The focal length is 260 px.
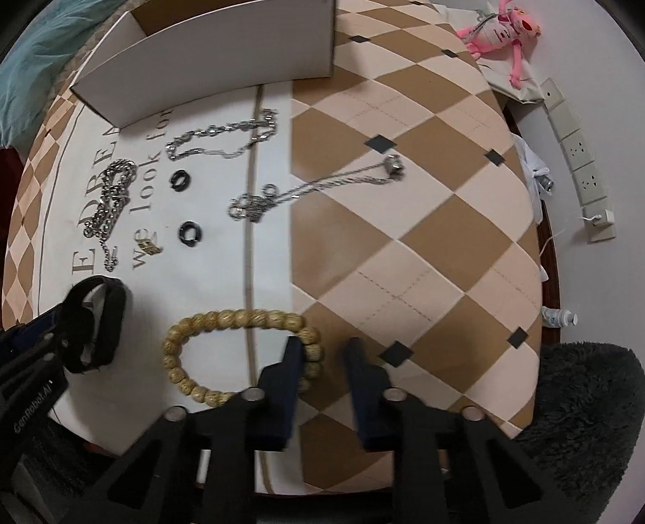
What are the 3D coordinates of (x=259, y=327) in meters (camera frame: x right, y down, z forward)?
(-0.032, 0.033, 0.126)

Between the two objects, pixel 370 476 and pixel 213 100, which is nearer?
pixel 370 476

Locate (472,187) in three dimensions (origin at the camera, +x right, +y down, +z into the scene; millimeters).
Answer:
(93, -48, 137)

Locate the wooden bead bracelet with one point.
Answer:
(237, 319)

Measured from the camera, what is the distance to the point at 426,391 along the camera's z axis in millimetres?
122

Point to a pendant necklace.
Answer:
(312,186)

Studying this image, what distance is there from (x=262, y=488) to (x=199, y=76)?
27.0 cm

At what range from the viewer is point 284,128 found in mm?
142

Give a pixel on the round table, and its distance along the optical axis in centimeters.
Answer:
(409, 246), 13.2 centimeters

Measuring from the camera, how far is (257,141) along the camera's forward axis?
0.463ft

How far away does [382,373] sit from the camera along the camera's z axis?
0.091m

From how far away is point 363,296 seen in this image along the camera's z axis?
0.423ft

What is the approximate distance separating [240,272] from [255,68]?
5.25 inches

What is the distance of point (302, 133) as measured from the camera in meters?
0.142

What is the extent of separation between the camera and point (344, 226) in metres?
0.134

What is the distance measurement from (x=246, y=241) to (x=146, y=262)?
2.65 inches

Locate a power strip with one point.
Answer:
(577, 161)

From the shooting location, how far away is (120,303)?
0.117 meters

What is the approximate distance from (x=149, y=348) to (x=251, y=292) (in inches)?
3.01

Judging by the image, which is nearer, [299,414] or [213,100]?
[299,414]

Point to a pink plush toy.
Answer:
(508, 31)
